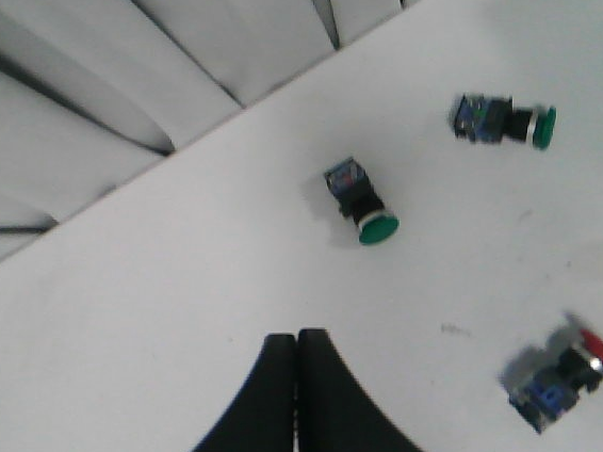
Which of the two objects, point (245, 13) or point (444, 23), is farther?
point (444, 23)

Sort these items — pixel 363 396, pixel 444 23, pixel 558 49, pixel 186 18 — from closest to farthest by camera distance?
pixel 363 396, pixel 186 18, pixel 558 49, pixel 444 23

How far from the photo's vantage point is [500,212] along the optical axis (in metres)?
0.45

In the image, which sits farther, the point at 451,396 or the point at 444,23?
the point at 444,23

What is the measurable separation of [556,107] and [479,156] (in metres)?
0.08

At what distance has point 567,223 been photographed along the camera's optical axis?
1.415 ft

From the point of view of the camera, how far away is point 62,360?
55.4 centimetres

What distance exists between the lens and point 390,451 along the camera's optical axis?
0.217ft

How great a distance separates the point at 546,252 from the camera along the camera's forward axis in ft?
1.42

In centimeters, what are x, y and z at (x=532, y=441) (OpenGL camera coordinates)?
(17.4, -16.3, -40.3)

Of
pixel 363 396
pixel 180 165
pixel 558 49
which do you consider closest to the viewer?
pixel 363 396

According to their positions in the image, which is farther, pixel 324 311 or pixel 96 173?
pixel 96 173

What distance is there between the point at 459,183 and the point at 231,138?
9.55 inches

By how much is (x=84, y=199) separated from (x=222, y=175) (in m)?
0.16

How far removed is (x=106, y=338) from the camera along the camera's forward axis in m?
0.55

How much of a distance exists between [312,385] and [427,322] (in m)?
0.38

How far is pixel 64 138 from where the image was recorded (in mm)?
460

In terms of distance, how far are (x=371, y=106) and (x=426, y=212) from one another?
0.12 metres

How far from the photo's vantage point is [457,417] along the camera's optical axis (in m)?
0.43

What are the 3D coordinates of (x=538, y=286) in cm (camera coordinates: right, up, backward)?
(19.3, -4.9, -42.7)

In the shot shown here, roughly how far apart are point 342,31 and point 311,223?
0.640ft

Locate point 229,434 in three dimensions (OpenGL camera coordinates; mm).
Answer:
(-9, -27, -70)

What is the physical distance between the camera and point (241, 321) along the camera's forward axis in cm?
50.7
